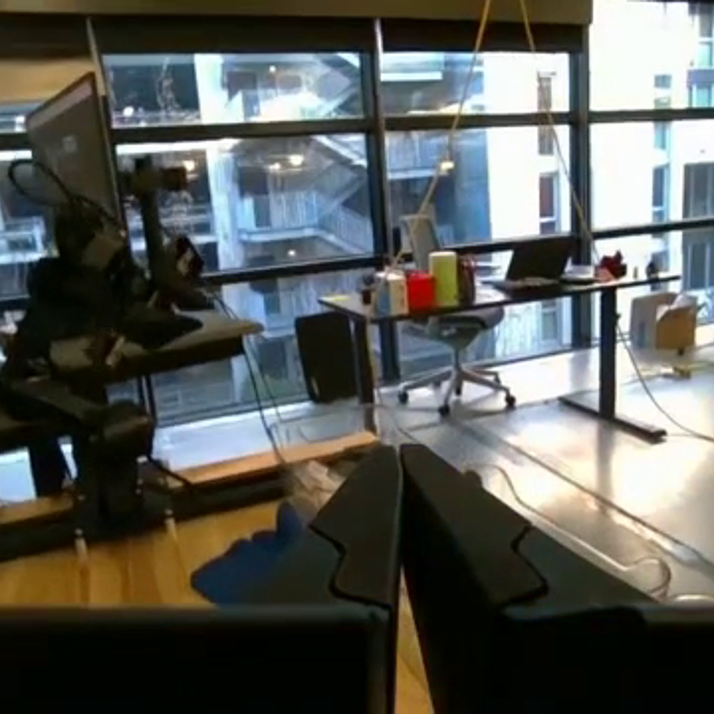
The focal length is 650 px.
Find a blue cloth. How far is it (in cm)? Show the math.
Pixel: (235, 574)
Opposite edges: (205, 596), (300, 522)
Size in the image = sqrt((300 - 205)^2 + (596 - 522)^2) = 120 px
Real size ≈ 13.5 cm
Depth = focal length * real size / size in the image = 650 * 13.5 / 120 = 73.1 cm
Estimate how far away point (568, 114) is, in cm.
445.8
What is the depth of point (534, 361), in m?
4.489
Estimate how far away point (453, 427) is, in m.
3.613
